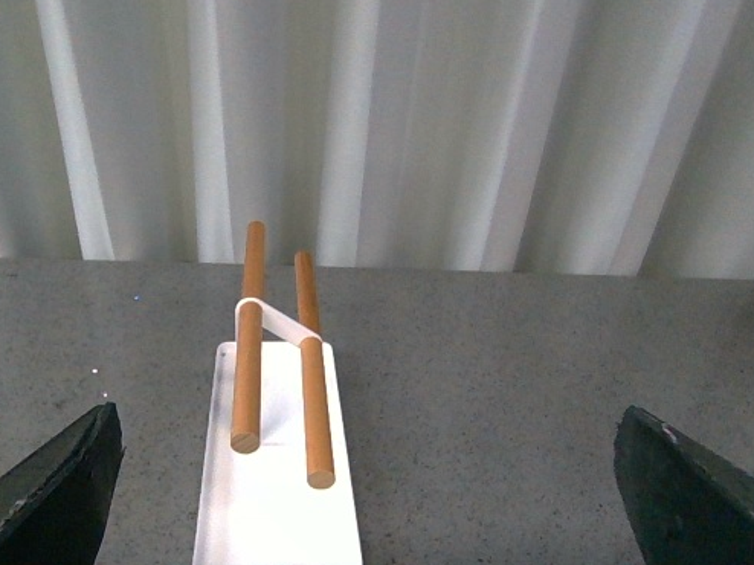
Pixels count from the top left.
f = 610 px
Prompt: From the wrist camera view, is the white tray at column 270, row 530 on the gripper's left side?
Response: yes

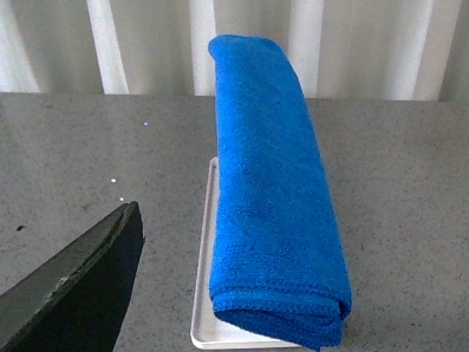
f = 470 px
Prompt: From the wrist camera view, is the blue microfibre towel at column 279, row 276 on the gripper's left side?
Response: yes

